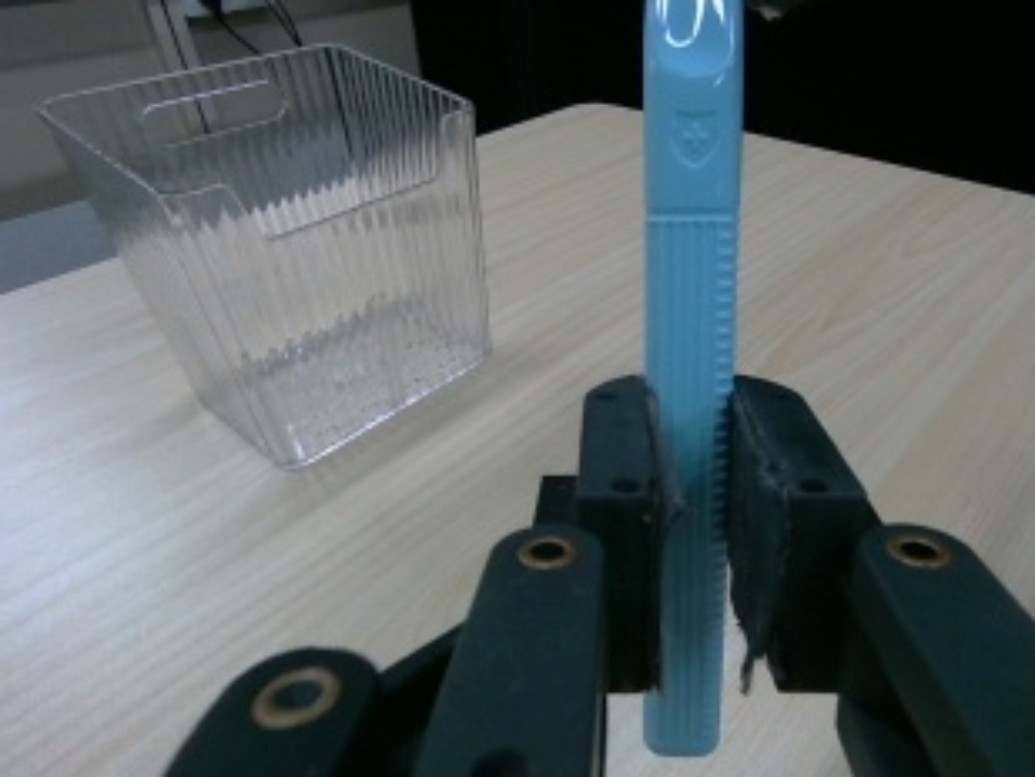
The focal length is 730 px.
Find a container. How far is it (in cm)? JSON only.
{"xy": [276, 169], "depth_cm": 29.1}
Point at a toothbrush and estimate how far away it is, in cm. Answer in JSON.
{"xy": [681, 185], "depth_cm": 7.7}
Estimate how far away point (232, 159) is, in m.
0.277
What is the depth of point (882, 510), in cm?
23.9
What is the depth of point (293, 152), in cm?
29.3
